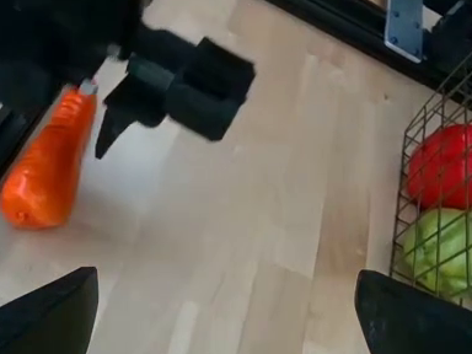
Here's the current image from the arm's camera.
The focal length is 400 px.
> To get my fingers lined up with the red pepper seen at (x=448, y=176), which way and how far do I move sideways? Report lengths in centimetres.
right by 20.6 centimetres
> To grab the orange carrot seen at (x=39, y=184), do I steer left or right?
left
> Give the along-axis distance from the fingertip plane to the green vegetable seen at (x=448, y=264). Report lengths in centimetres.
17.2 centimetres
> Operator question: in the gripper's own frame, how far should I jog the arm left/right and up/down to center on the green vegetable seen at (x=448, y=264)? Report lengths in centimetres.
right by 18.3 centimetres; down by 8.5 centimetres
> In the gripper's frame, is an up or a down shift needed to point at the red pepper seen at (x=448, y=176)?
down
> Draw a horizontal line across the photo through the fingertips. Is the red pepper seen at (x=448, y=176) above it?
yes
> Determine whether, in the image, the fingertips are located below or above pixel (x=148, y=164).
below
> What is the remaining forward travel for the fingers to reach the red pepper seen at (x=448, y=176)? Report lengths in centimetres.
23.1 centimetres
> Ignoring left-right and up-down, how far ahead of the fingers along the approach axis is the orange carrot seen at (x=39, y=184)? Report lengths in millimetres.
132 millimetres
